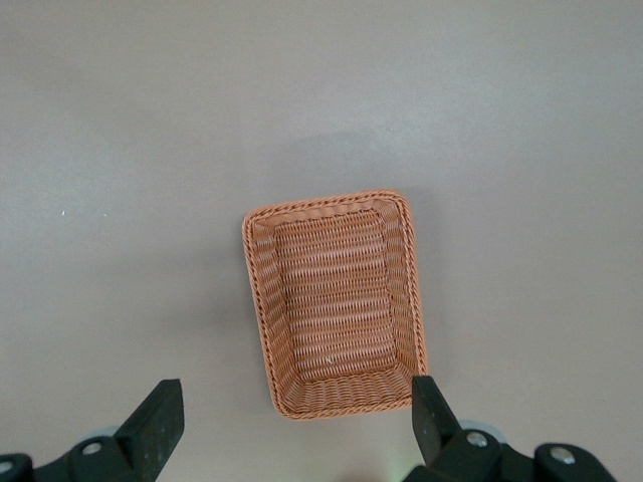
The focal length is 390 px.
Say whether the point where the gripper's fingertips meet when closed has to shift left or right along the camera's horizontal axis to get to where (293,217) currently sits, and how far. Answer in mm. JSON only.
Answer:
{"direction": "left", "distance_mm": 36}

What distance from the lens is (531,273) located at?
0.619 m

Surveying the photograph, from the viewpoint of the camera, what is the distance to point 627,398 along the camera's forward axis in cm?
65.0

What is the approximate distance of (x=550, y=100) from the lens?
1.880 ft

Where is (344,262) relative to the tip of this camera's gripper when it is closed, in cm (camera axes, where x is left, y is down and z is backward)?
(-4.3, -2.8, -46.3)

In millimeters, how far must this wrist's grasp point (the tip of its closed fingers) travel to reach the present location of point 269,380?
469

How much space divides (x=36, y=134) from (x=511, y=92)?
73.7 cm

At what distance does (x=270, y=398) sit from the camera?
0.668 meters

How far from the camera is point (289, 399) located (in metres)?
0.628

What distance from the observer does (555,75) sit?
1.859 ft

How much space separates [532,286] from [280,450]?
514 mm

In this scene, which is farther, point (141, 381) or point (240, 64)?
point (141, 381)

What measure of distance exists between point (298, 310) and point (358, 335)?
4.23 inches

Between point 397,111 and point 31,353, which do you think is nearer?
point 397,111

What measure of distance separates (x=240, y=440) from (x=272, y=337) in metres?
0.227

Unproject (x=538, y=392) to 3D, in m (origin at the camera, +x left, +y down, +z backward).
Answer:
(-0.363, 0.254, -0.654)

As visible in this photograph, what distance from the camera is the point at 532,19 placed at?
21.83 inches

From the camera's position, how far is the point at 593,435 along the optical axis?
66.4cm

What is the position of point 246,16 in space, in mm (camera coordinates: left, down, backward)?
(114, -333, -568)

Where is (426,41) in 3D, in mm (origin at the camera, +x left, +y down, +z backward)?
(-150, -294, -565)

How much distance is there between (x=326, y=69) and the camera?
0.577 m

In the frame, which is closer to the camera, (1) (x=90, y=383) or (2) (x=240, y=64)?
(2) (x=240, y=64)

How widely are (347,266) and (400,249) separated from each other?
0.096 metres

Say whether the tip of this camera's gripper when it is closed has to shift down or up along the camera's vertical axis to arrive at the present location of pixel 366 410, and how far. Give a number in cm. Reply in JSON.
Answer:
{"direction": "down", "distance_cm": 20.1}

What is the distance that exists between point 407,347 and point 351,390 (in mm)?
117
